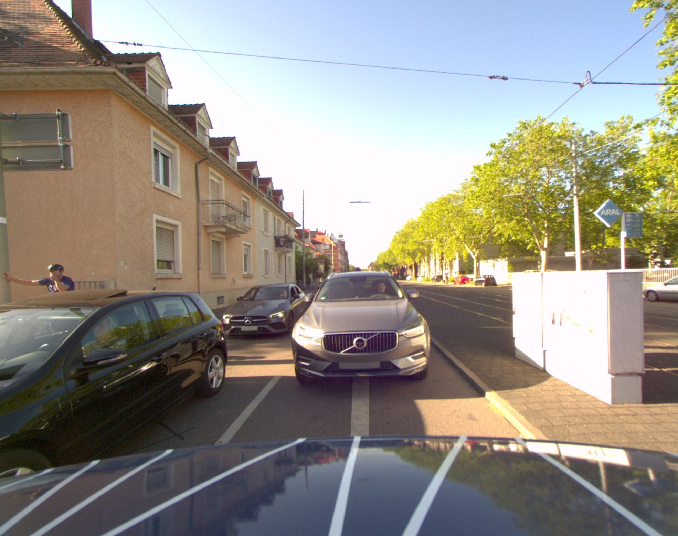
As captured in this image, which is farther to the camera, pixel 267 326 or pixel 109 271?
pixel 109 271

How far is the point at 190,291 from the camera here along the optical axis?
45.0ft

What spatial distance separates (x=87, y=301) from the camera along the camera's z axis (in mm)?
9619

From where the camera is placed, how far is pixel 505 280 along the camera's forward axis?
134ft

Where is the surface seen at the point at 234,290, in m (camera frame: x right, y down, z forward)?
(-5.90, 1.30, 18.40)

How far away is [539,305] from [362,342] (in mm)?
2616

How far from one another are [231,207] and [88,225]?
6.41m

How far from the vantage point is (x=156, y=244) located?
39.1ft

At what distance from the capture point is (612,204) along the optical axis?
22.5m

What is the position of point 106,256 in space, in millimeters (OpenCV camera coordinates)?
(-6806, -299, 9699)

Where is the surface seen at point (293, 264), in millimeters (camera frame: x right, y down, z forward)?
(-4723, -259, 33750)

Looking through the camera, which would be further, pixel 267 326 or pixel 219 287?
pixel 219 287

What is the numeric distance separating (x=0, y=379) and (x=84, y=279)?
786 centimetres

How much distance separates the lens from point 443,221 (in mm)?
43120

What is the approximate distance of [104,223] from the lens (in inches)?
383

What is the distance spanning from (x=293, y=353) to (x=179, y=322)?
4.73 ft

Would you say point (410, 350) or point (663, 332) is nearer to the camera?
point (410, 350)

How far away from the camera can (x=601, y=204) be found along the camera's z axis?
2524cm

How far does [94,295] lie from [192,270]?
454 cm

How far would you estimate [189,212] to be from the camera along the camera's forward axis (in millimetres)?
13963

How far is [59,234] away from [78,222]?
689 millimetres

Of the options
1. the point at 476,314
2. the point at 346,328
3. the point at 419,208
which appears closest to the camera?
the point at 346,328

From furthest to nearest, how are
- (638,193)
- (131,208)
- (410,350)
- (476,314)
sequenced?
(638,193) → (476,314) → (131,208) → (410,350)
